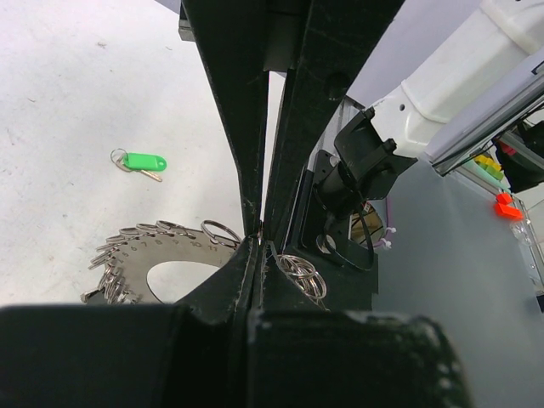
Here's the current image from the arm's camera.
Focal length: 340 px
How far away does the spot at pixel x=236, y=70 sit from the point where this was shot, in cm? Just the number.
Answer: 9.8
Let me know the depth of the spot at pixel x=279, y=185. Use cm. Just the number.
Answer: 13.0
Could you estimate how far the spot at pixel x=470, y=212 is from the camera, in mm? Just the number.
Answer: 683
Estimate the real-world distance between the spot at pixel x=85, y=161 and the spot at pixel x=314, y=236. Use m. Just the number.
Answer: 0.282
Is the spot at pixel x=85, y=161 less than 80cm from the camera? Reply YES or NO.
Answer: YES
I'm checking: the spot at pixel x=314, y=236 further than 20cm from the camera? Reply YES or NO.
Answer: YES
